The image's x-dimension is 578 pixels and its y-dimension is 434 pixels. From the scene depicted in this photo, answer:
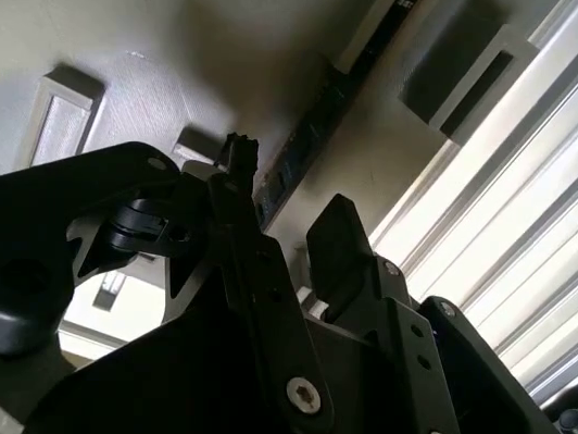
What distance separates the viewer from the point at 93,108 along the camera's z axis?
144mm

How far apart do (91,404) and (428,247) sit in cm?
17.1

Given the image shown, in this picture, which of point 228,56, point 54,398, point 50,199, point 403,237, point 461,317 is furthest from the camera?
point 403,237

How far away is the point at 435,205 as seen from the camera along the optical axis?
0.619 feet

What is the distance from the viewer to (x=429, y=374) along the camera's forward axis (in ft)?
0.271

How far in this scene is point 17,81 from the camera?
14.2 cm

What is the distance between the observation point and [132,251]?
0.109m

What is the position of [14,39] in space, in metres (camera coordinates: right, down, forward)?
(-0.091, -0.058, 0.135)

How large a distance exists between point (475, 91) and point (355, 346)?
9.5 cm

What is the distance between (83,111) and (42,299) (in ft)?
0.325

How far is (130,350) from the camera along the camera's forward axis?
66 mm

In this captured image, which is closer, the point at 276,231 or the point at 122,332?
the point at 276,231

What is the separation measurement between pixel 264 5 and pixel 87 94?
0.215 ft

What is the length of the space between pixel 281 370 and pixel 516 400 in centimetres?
5.4

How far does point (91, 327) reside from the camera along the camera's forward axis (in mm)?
213

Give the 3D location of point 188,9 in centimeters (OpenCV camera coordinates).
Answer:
(-3.2, -6.7, 13.5)

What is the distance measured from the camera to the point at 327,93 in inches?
5.77

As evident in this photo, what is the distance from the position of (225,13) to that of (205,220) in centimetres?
7.3

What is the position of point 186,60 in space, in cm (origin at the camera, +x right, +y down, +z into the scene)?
(-3.5, -5.3, 14.3)

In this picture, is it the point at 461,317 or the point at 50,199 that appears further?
the point at 461,317

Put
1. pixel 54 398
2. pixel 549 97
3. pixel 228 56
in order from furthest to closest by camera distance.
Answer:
pixel 549 97 > pixel 228 56 > pixel 54 398

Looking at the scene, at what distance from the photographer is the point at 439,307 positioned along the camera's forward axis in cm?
11.4

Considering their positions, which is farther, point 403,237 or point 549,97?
point 403,237
